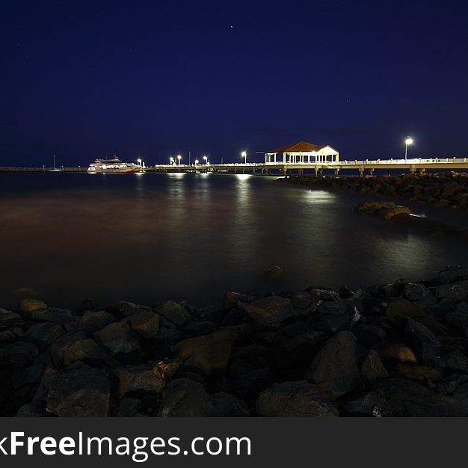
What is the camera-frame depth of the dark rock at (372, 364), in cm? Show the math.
Edge pixels: (368, 351), (381, 379)
True size parallel to the image plane ≈ 28.5 cm
Apparent size = √((381 − 368)² + (379 − 351)²) = 31 px
Focal length ≈ 330 px
Depth = focal length × true size / apparent size = 330 × 28.5 / 31 = 303.4 cm
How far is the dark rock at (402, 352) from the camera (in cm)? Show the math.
Edge pixels: (383, 350), (417, 360)
True size parallel to the image plane ≈ 35.9 cm
Apparent size = √((417 − 383)² + (360 − 350)²) = 35 px
Depth = focal length × true size / apparent size = 330 × 35.9 / 35 = 338.5 cm
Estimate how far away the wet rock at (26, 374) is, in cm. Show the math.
Edge pixels: (12, 380), (45, 366)
True size parallel to the image plane ≈ 39.9 cm
Apparent size = √((45 − 12)² + (380 − 366)²) = 36 px
Depth = focal length × true size / apparent size = 330 × 39.9 / 36 = 365.8 cm
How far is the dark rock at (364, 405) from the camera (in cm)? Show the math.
Edge pixels: (344, 405), (384, 407)
True size parallel to the image plane ≈ 33.2 cm
Apparent size = √((384 − 344)² + (407 − 405)²) = 40 px
Depth = focal length × true size / apparent size = 330 × 33.2 / 40 = 273.9 cm
